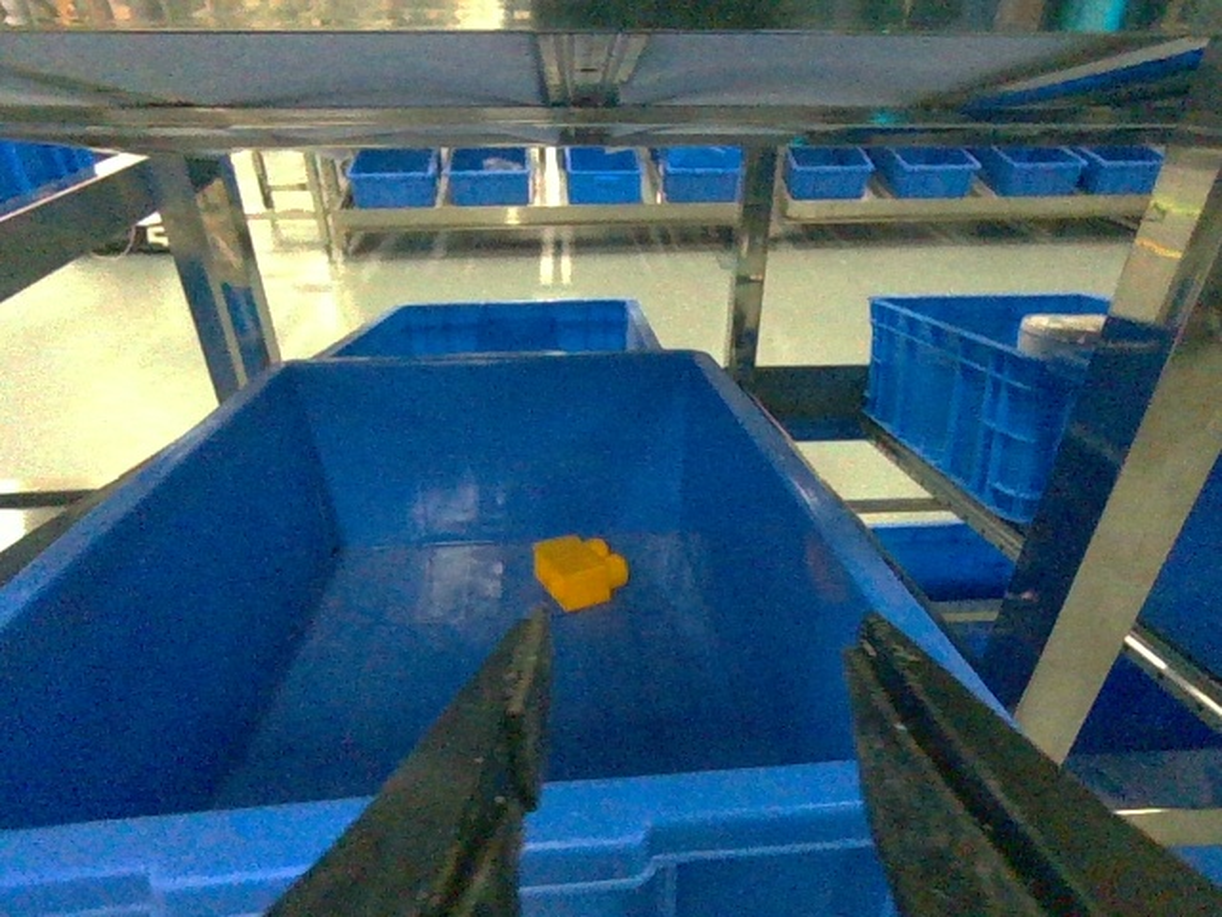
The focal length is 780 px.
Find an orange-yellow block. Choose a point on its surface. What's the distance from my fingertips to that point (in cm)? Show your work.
Where the fingertips would meet: pixel (691, 650), depth ~ 10.0 cm
Orange-yellow block: pixel (579, 568), depth ~ 58.7 cm
Forward = object depth - fingertip depth = 58.7 - 10.0 = 48.7 cm
Right of the fingertips ~ -4.3 cm
Down from the fingertips ~ 4.8 cm
Straight-line distance = sqrt(forward**2 + right**2 + down**2) = sqrt(48.7**2 + (-4.3)**2 + 4.8**2) = 49.1 cm
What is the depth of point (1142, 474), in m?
0.293
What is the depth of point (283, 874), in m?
0.182
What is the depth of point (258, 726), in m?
0.479
